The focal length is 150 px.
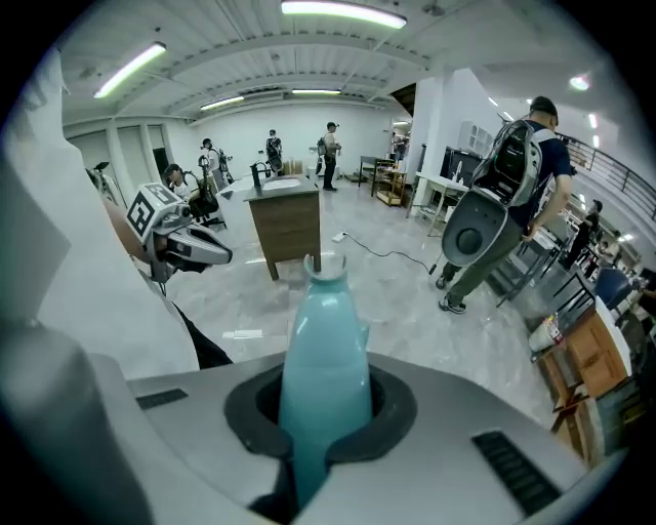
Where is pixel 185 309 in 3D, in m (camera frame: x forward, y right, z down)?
(1.117, -1.303, 0.366)

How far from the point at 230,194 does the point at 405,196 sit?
3.162m

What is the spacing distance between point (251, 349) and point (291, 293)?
53.2 centimetres

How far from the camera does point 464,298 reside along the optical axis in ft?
3.917

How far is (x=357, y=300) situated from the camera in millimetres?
1227

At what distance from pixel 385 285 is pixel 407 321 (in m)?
0.377

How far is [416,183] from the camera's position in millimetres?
2237

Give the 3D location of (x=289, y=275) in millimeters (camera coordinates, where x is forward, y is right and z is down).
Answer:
(1440, -347, 56)

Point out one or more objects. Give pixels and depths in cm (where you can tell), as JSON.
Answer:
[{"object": "backpack", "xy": [513, 173]}, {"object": "teal handle", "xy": [326, 350]}, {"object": "wooden cabinet", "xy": [286, 231], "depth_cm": 110.8}]

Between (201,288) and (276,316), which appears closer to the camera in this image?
(276,316)

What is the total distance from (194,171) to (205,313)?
486.9 centimetres

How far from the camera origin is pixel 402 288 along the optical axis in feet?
4.298

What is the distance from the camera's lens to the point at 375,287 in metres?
1.326

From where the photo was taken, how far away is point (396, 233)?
6.737 feet

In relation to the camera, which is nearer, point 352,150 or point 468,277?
point 468,277

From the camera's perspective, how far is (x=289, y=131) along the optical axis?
3.788 meters

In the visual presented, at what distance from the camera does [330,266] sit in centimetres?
153.3

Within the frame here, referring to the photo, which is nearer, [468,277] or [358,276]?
[468,277]
